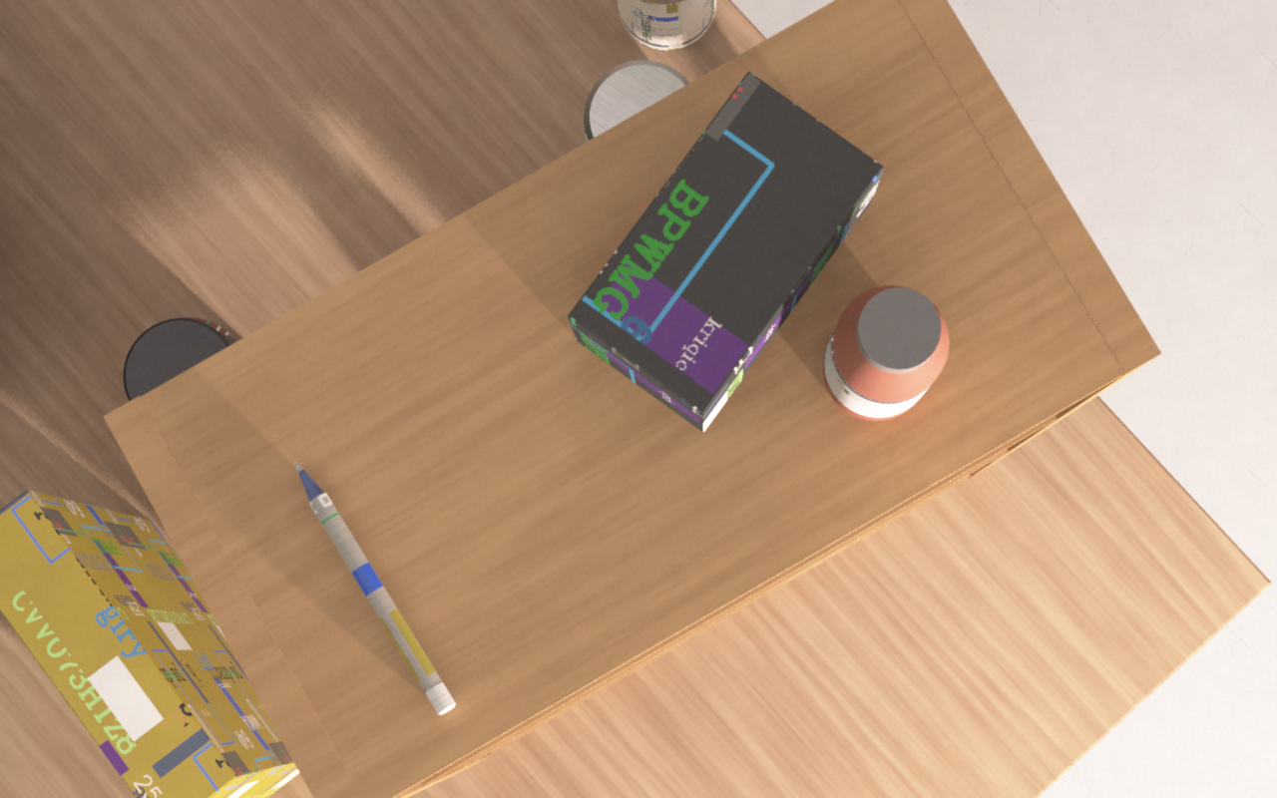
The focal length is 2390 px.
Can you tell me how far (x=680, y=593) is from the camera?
980 mm

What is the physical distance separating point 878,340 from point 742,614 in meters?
0.711

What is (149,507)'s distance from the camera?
1576mm

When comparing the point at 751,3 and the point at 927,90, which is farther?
the point at 751,3

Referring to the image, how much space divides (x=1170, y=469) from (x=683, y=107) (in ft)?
4.490

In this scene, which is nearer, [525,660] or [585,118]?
[525,660]

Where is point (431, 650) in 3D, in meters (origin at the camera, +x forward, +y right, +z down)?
(0.980, -0.085, 0.103)

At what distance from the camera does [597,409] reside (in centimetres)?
98.9

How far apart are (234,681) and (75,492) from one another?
214 millimetres

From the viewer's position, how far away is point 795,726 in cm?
155.0

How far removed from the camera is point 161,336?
145.5cm

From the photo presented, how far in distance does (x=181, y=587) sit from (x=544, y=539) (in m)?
0.579

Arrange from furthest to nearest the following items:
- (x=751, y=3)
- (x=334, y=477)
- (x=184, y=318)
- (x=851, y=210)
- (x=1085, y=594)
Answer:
(x=751, y=3) → (x=1085, y=594) → (x=184, y=318) → (x=334, y=477) → (x=851, y=210)

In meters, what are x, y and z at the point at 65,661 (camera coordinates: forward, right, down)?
(1.273, -0.305, 0.140)

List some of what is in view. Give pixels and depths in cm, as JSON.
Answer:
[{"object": "box", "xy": [725, 251], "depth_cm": 91.9}]

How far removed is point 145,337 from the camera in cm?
145.5

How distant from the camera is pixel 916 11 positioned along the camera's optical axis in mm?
1003

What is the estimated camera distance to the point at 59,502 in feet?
4.395
